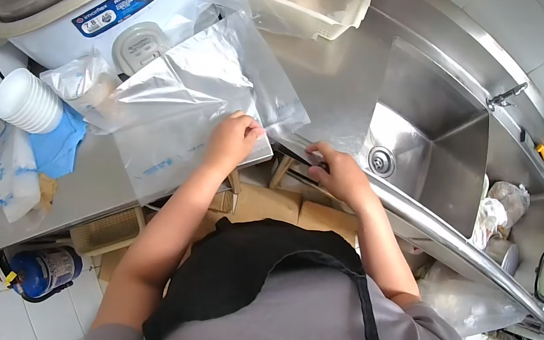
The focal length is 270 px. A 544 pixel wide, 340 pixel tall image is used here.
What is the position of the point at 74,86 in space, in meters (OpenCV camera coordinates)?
(-0.297, -0.141, 0.328)

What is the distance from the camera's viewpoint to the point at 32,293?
0.501 metres

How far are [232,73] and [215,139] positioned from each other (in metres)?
0.145

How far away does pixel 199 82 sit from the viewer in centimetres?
47.1

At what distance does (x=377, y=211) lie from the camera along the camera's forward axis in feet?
1.279

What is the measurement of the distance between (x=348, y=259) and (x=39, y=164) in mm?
621

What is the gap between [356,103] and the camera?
0.589 m

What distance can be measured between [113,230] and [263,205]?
71.4 centimetres

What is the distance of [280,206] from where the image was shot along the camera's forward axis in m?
1.340

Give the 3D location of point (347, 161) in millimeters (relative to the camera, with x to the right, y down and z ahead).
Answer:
(118, -15, 414)

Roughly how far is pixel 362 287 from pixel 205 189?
25.6 cm

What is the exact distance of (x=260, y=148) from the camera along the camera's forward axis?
49.4 cm

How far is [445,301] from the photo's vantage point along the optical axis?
962 millimetres

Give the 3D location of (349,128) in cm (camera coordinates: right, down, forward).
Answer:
(17.0, -9.1, 57.6)

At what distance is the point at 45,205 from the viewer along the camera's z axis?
418 millimetres

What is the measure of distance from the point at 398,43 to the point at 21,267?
131.4cm

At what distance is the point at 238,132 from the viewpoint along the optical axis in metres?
0.426

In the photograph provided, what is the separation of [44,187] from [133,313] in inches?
14.93
